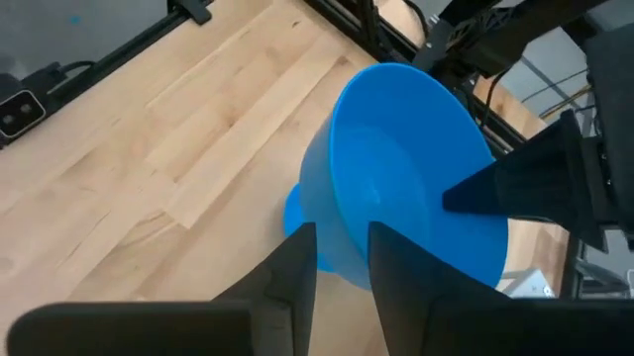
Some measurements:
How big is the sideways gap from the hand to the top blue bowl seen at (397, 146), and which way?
Best guess: 4 centimetres to the right.
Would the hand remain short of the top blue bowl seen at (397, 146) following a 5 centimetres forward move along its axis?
yes
